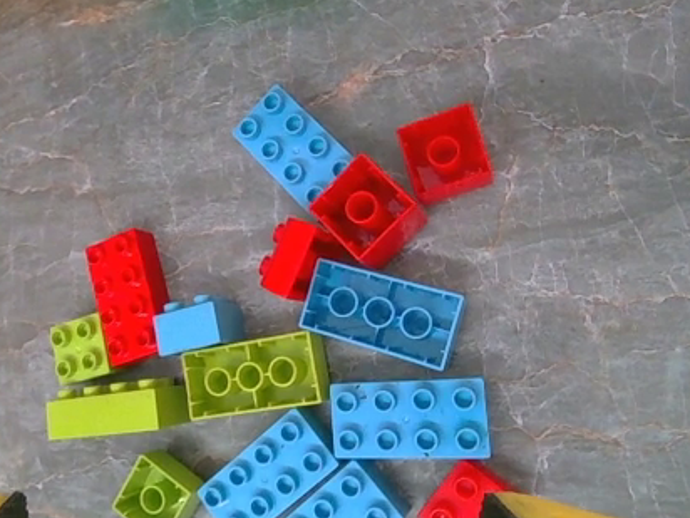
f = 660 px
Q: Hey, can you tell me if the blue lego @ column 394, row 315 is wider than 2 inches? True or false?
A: False.
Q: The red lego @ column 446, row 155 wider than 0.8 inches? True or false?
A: True.
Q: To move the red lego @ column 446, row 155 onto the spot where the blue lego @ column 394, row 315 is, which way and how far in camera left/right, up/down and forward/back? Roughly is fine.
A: 1 inch to the left / 3 inches down / 0 inches back.
